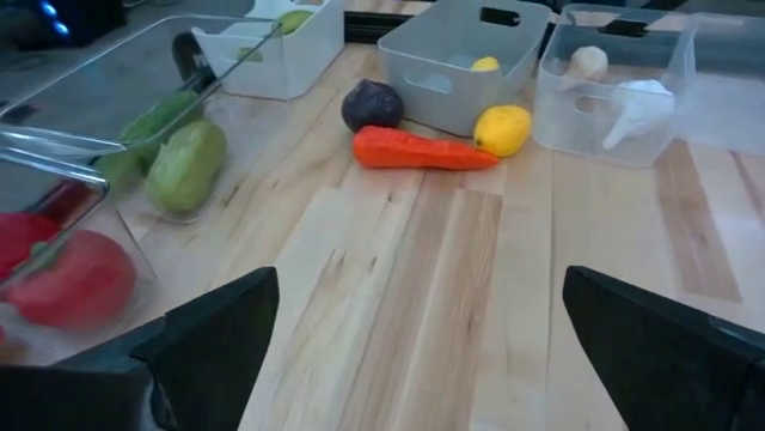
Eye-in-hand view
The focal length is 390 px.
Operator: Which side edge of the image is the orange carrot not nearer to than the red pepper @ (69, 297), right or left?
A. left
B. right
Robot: A
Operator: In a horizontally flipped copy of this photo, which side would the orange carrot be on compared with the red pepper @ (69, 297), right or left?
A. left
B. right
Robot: A
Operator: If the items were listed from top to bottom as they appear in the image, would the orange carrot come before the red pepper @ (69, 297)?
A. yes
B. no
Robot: A
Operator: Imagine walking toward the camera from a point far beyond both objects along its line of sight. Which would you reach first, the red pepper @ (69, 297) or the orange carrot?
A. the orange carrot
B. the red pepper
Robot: A
